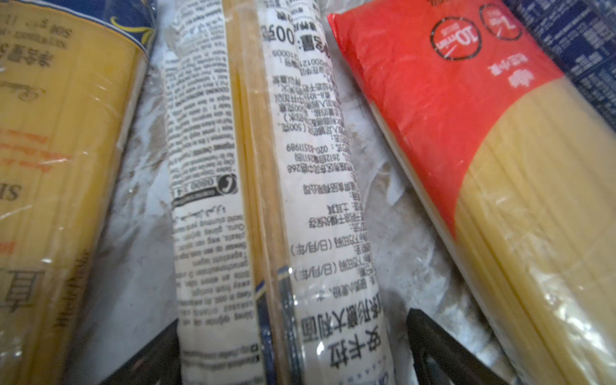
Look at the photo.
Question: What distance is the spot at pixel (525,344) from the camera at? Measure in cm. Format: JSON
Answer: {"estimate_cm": 8}

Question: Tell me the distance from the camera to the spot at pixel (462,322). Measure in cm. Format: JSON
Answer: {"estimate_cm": 10}

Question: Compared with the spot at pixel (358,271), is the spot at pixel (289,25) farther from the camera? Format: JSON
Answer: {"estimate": true}

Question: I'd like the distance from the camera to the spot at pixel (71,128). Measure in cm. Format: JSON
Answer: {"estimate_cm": 9}

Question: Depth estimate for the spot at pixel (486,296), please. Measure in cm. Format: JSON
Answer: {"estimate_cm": 9}

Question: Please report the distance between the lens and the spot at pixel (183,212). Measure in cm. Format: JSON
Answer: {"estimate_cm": 7}

